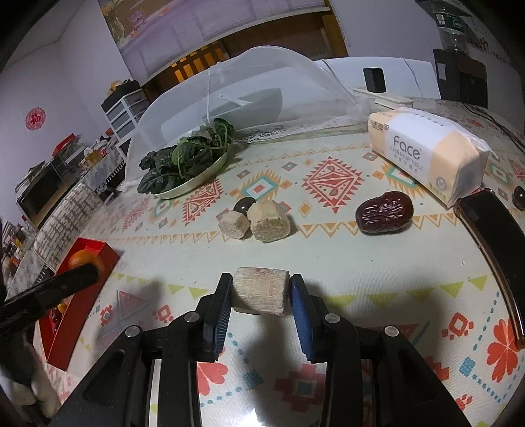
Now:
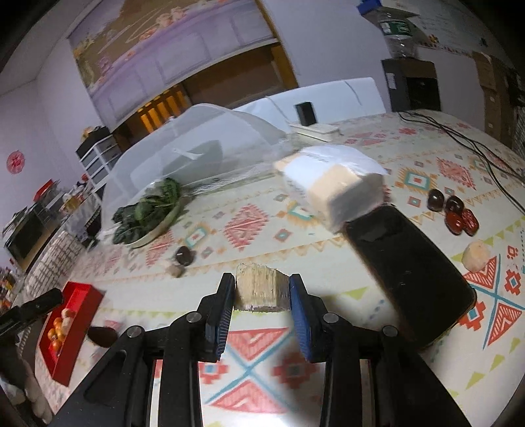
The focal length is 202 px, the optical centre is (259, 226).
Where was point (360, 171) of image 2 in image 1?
[479, 145]
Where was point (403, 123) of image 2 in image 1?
[469, 114]
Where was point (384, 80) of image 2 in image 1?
[434, 69]
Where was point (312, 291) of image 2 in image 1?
[440, 276]
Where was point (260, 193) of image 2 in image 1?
[340, 148]
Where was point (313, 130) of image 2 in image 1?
[385, 98]
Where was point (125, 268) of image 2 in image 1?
[152, 224]
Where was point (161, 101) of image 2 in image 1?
[198, 58]
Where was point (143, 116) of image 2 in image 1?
[177, 71]
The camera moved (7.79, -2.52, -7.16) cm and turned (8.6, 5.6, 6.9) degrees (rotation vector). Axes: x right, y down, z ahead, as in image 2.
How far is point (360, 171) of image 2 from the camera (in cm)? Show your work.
In image 1: (479, 145)
Lens distortion: too large to triangulate
Estimated depth: about 18.8 cm
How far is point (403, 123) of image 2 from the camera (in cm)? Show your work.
In image 1: (469, 114)
Lens distortion: too large to triangulate
Estimated depth: about 39.3 cm
